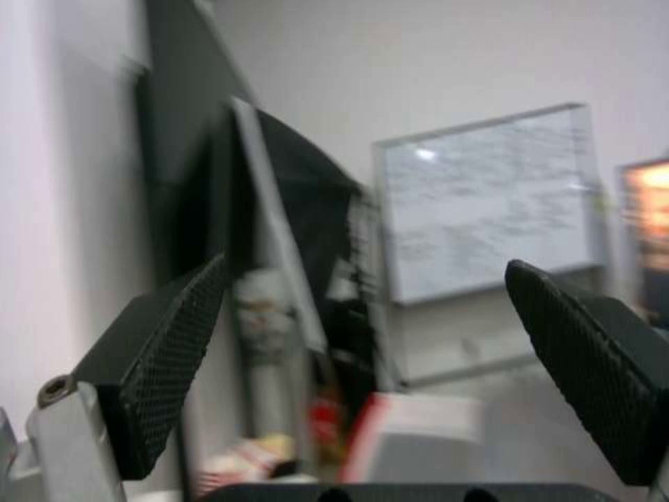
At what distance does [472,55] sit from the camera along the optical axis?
2528mm

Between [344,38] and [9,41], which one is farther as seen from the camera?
[344,38]

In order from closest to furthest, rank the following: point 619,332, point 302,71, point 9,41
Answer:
point 619,332, point 9,41, point 302,71

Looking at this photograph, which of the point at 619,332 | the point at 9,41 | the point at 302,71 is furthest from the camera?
the point at 302,71

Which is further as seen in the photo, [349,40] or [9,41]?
[349,40]

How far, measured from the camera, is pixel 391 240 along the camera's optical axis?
8.166ft

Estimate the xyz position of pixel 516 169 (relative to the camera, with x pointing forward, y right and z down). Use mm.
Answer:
(2549, 1364, -474)

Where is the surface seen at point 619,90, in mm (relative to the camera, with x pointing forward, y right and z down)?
(2573, 2169, -941)

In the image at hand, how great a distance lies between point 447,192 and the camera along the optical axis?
2509 millimetres

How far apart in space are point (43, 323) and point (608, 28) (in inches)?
140.57

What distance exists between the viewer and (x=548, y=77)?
2.561 metres

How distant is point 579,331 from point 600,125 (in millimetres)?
3244

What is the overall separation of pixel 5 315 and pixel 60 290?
0.122 m

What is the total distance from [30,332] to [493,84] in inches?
110.68

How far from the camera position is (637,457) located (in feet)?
0.233

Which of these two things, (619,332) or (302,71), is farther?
(302,71)

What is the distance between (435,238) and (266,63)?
1568 mm

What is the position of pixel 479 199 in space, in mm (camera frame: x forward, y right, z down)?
(2533, 1075, -305)

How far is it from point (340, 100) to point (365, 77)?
22.7 cm

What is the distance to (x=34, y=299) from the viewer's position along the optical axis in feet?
2.230

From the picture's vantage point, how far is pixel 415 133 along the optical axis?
252.4 cm

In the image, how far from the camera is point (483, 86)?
100.00 inches

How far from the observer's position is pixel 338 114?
2.478 metres
